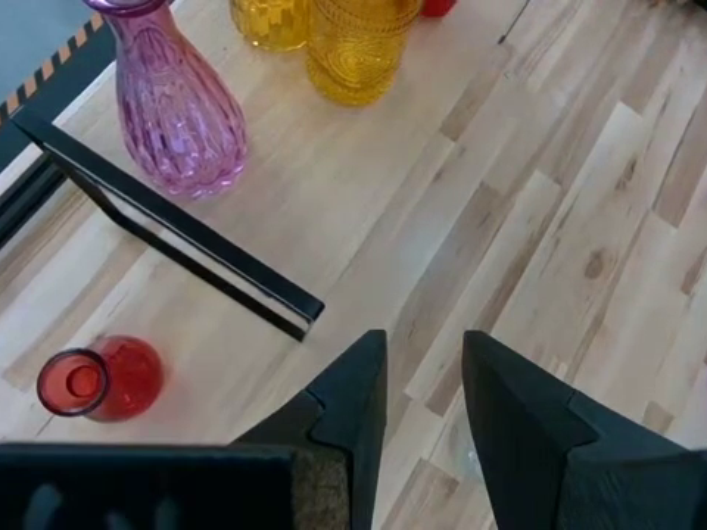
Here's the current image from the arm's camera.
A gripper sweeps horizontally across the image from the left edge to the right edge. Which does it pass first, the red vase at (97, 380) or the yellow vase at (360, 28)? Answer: the red vase
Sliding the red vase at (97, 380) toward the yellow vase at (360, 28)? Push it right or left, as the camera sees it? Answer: right
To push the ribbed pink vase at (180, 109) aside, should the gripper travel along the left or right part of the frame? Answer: left
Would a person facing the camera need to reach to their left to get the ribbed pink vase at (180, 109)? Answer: no
